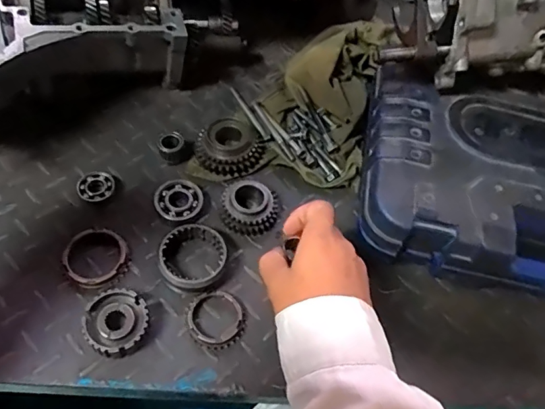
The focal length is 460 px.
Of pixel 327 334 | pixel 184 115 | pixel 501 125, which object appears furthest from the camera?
pixel 184 115

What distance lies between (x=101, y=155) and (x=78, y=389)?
0.826 ft

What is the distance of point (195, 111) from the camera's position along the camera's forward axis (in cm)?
58.1

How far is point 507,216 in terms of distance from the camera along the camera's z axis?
1.403 ft

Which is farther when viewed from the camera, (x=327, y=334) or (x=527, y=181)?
(x=527, y=181)

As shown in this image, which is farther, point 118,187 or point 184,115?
point 184,115

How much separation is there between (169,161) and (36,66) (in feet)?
0.552

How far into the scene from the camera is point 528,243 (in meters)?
0.472

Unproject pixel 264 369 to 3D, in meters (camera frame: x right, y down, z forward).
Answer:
(-0.008, 0.149, 0.419)

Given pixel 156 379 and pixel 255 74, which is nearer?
pixel 156 379

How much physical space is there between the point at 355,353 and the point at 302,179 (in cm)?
24.9

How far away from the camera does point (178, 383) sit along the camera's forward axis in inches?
15.76

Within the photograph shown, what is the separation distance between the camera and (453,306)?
0.478 m

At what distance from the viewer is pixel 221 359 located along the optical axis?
1.363 ft

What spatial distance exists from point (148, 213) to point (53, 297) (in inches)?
4.87

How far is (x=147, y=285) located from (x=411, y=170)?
0.278 metres

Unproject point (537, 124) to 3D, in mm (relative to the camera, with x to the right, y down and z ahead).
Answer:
(280, -85, 505)

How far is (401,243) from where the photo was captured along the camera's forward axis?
430 mm

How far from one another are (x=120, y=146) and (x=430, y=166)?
1.110 feet

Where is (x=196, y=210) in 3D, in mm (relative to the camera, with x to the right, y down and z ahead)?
(-80, 7, 483)

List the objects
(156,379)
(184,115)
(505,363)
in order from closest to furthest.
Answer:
(156,379), (505,363), (184,115)

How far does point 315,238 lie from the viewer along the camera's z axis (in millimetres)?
364

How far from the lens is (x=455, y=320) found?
470 millimetres
